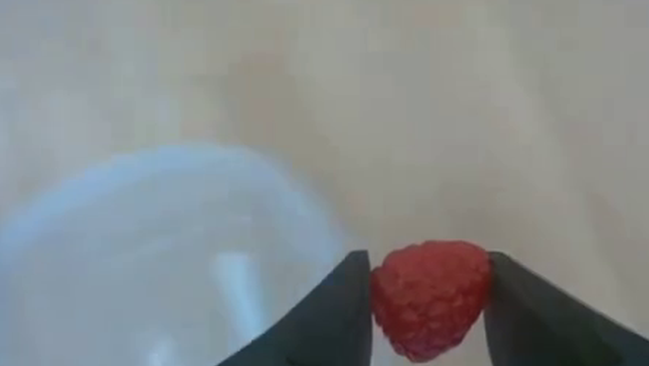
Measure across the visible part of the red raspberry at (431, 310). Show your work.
Actual size ~ 2.4 cm
Opposite edges: (431, 242), (431, 359)
Size in pixels = 359 - 242 = 117 px
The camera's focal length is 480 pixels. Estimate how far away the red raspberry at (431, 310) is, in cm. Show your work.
Distance from the camera = focal length * actual size / size in pixels = 480 * 2.4 / 117 = 9.8 cm
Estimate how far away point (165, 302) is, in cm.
24.0
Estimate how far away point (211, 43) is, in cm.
23.7
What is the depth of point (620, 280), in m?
0.207
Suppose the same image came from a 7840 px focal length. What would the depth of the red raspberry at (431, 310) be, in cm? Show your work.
Distance from the camera = focal length * actual size / size in pixels = 7840 * 2.4 / 117 = 160.8 cm
